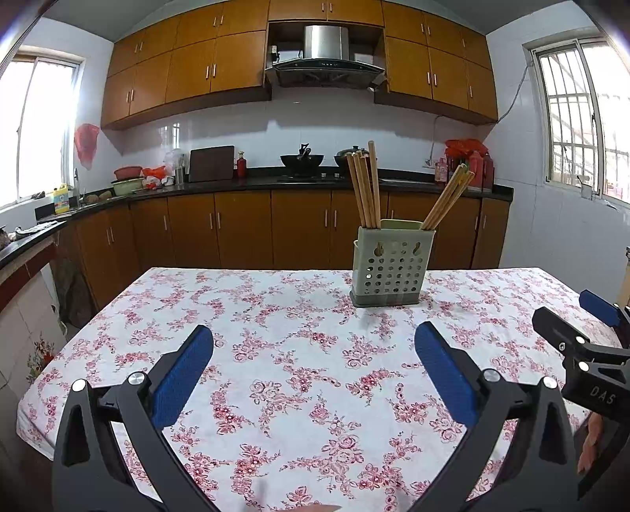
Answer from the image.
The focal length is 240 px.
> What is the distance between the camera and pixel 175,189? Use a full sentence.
The camera is separated from pixel 175,189 by 1.48 m.
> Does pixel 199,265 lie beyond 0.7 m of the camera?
yes
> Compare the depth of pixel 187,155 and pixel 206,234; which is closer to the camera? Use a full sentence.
Of pixel 187,155 and pixel 206,234, the camera is closer to pixel 206,234.
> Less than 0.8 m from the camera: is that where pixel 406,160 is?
no
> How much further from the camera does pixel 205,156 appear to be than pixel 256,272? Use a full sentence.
Seen from the camera, pixel 205,156 lies further off than pixel 256,272 by about 1.29 m.
